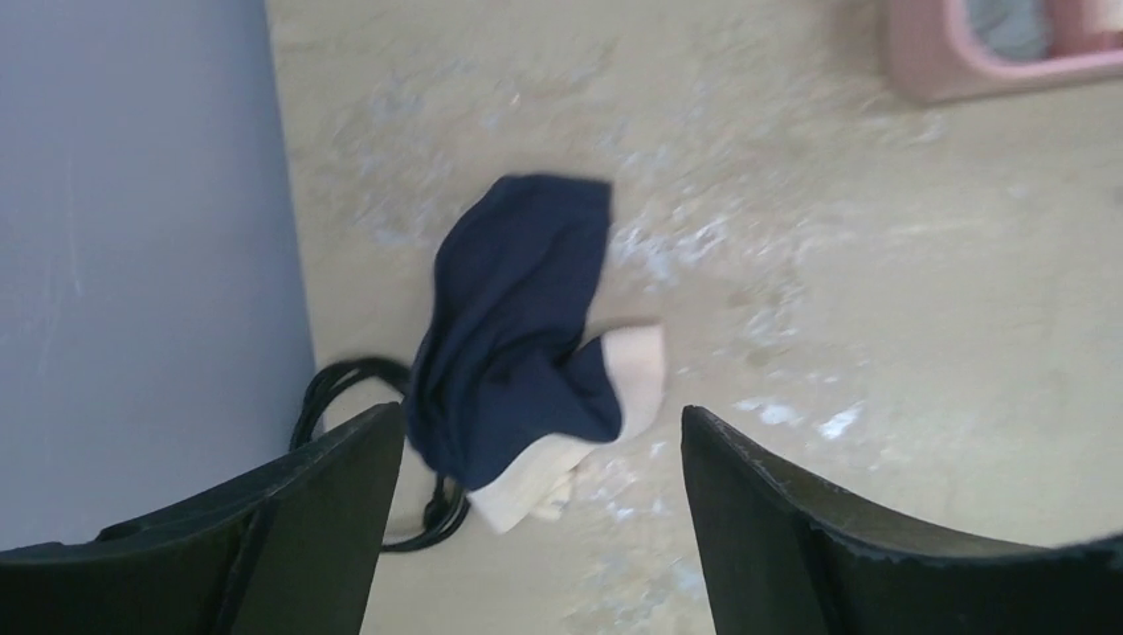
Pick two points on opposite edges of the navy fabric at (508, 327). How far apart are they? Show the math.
Actual size ≈ 15.3 cm
Endpoints: (502, 179), (515, 456)
Size in pixels = sqrt((515 - 502)^2 + (456 - 179)^2) = 277 px
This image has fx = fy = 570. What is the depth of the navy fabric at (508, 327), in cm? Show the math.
Distance = focal length * actual size / size in pixels = 570 * 15.3 / 277 = 31.5 cm
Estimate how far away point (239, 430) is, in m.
0.333
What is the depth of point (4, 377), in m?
0.214
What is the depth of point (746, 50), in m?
0.315
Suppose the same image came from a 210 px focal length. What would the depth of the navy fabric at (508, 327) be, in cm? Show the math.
Distance = focal length * actual size / size in pixels = 210 * 15.3 / 277 = 11.6 cm
